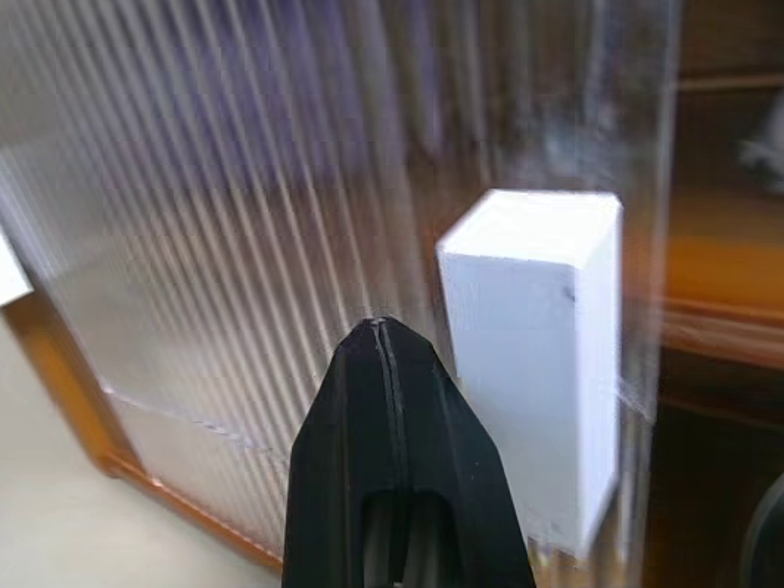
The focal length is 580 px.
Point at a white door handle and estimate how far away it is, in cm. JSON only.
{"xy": [537, 351], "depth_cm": 8.1}
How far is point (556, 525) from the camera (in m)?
0.10
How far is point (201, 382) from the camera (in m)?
0.20
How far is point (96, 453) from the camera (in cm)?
31.3
